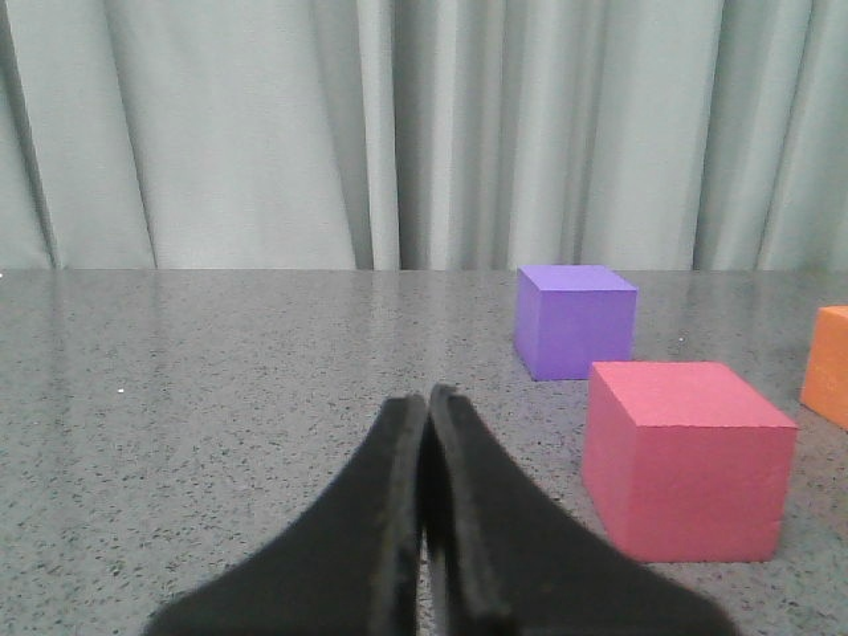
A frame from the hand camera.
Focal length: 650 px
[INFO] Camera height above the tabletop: 0.17 meters
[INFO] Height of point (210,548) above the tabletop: 0.00 meters
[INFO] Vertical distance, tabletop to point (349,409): 0.00 meters
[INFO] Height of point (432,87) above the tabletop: 0.18 meters
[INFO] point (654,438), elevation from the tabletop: 0.05 meters
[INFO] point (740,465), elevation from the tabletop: 0.04 meters
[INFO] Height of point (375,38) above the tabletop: 0.22 meters
